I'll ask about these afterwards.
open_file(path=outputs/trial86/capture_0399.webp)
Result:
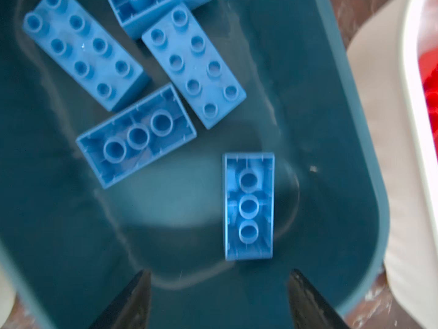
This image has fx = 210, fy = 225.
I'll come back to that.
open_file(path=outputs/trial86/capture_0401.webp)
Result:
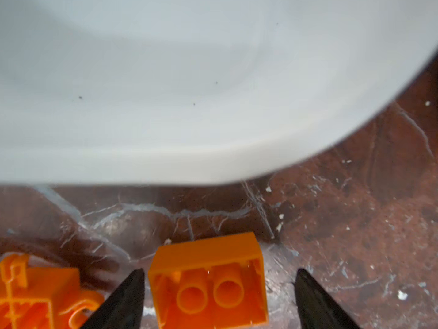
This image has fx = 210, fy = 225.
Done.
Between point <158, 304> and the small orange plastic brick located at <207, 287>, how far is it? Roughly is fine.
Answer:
~0.02 m
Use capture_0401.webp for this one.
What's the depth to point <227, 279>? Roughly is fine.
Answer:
~0.09 m
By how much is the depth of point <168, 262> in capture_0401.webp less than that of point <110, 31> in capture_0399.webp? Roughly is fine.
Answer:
0.04 m
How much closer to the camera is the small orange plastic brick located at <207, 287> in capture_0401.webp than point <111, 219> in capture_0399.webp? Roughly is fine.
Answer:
0.06 m
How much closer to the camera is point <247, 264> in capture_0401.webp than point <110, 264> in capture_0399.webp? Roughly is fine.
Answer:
0.04 m
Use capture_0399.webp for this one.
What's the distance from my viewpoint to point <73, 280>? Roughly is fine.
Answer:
~0.11 m
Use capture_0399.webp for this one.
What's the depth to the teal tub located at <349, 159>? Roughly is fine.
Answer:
~0.10 m
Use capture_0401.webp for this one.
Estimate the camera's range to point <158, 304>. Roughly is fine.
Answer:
~0.09 m
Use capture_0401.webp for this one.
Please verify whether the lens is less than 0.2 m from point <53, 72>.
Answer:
yes
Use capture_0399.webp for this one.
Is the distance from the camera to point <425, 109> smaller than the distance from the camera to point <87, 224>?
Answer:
yes
